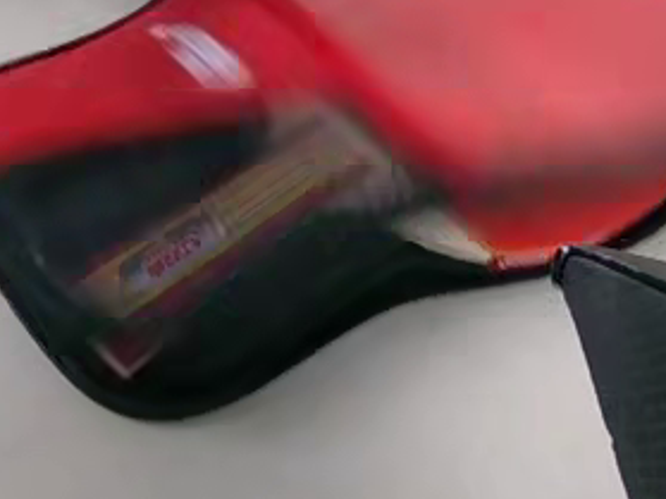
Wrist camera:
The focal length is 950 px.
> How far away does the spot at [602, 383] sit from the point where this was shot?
~105 millimeters
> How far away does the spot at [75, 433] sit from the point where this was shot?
~237 millimeters
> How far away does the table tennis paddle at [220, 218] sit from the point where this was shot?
~250 millimeters
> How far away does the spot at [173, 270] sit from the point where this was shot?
~240 millimeters
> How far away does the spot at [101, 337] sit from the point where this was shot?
~230 millimeters
